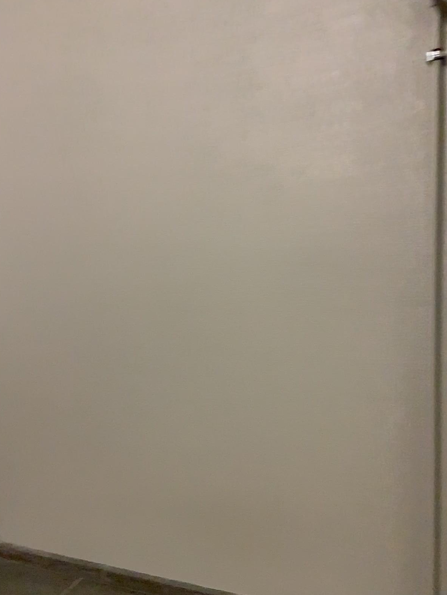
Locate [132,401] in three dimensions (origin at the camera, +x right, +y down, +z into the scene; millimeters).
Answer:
(-367, 420, 2407)

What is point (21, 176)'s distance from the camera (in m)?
2.51

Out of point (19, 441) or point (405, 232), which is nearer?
point (405, 232)

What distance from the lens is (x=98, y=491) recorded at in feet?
8.33

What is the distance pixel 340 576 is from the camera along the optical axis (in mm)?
2099

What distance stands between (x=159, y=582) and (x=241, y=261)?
1366mm

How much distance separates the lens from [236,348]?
2177mm

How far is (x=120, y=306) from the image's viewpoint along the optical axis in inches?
93.5

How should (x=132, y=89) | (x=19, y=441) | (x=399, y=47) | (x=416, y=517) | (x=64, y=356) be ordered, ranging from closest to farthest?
(x=399, y=47)
(x=416, y=517)
(x=132, y=89)
(x=64, y=356)
(x=19, y=441)

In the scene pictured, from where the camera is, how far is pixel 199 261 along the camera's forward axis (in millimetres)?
2199

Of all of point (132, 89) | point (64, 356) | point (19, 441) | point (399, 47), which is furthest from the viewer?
point (19, 441)

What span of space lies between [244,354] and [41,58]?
141 centimetres

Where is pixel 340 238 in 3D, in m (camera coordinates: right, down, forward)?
(0.39, -0.19, 1.96)

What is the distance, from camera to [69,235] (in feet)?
8.00

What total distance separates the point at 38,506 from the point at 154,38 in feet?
6.64

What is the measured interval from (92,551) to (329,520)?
1104 millimetres

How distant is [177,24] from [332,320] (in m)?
1.17

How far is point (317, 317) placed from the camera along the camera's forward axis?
6.65 ft

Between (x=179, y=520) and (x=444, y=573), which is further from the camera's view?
(x=179, y=520)

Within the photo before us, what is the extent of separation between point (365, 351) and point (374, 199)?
0.50m

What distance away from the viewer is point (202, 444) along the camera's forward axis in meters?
2.29

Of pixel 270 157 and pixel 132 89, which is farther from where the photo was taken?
pixel 132 89

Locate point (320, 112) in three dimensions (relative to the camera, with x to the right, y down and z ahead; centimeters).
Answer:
(32, -60, 194)
